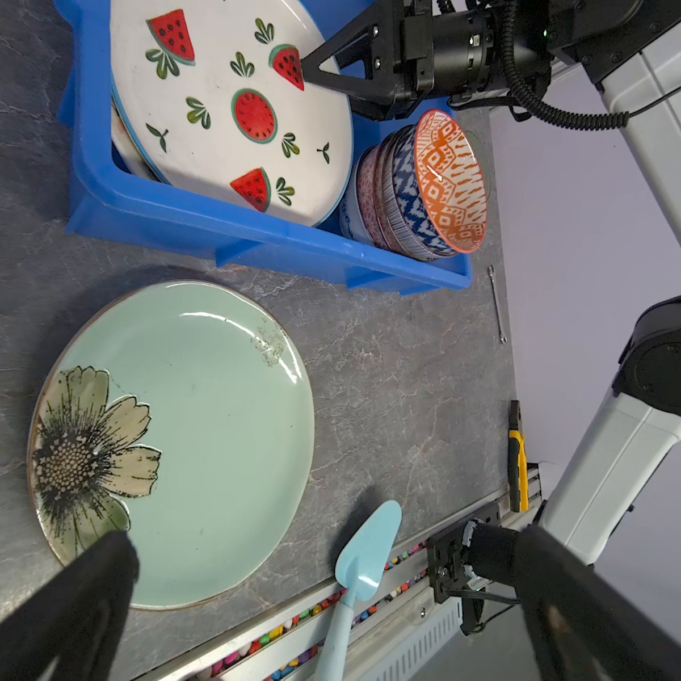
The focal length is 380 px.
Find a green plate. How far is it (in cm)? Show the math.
Position in the image: (171, 429)
Opposite edges: (54, 368), (293, 515)
Size in pixels = √((293 - 54)² + (515 - 368)²) = 281 px
Actual size ≈ 19.5 cm
Depth = focal length × actual size / size in pixels = 380 × 19.5 / 281 = 26.4 cm
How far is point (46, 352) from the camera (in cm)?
22.5
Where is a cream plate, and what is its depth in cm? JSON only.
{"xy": [243, 135], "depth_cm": 30.1}
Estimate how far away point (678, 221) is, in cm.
29.0
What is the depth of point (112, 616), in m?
0.086
